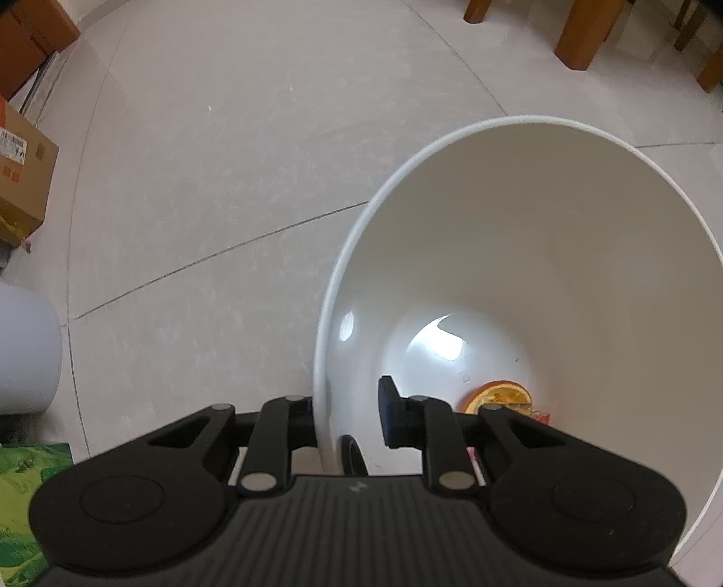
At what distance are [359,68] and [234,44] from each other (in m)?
0.285

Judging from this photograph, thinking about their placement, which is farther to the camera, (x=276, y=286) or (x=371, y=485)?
(x=276, y=286)

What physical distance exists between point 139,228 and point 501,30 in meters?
0.734

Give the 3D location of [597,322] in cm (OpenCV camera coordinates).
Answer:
(16.4, 1.3, 19.6)

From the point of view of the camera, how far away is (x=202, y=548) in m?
0.040

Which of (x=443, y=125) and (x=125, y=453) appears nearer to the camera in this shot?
(x=125, y=453)

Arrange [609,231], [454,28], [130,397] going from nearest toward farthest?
[609,231] < [130,397] < [454,28]

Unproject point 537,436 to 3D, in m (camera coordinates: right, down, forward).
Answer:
(0.046, 0.035, 0.076)

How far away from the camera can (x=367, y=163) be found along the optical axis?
0.384 metres

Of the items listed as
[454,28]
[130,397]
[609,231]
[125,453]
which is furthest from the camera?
[454,28]

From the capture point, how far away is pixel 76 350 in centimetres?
35.5

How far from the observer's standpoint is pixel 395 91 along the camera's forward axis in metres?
0.412

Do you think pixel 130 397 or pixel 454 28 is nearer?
pixel 130 397

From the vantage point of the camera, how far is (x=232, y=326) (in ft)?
1.146

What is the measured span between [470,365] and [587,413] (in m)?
0.105

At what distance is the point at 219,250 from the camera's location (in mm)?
370

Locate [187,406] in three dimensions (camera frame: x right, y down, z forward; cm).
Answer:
(-19.6, 11.5, 33.4)

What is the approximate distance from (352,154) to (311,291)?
0.584 feet

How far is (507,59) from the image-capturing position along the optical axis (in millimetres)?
437

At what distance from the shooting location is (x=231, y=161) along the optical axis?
397 millimetres

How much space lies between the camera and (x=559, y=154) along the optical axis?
0.129m

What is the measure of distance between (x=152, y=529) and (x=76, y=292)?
0.521 meters

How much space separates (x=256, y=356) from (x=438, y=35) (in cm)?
59.8
